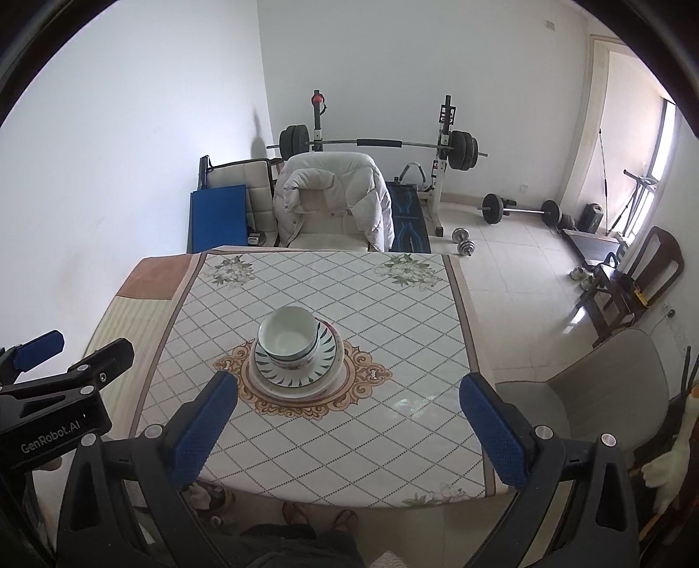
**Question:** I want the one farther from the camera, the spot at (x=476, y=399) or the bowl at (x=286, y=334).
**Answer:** the bowl at (x=286, y=334)

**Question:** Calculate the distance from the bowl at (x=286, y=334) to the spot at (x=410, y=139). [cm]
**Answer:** approximately 214.8 centimeters

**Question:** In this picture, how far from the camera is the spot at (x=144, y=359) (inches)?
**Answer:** approximately 22.9 inches

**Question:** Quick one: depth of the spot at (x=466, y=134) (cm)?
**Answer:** approximately 156.4 centimeters

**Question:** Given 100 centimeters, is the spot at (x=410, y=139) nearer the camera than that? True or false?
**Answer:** false

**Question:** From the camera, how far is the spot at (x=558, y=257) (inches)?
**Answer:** approximately 74.4 inches

